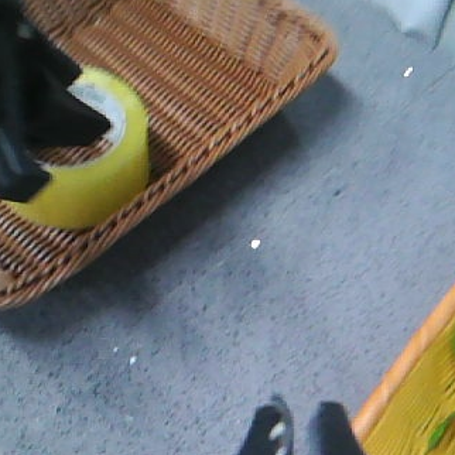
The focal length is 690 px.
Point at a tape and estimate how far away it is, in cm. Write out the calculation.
Location: (84, 192)
Edge pixels: (59, 226), (133, 90)
Size in pixels = √((133 - 59)² + (226 - 90)²) = 155 px
Real size ≈ 11.0 cm
Depth = focal length × real size / size in pixels = 690 × 11.0 / 155 = 49.0 cm
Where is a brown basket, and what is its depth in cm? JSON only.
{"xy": [216, 48], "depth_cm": 60.6}
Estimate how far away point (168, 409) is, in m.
0.447
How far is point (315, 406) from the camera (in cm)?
45.7
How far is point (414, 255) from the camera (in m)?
0.535
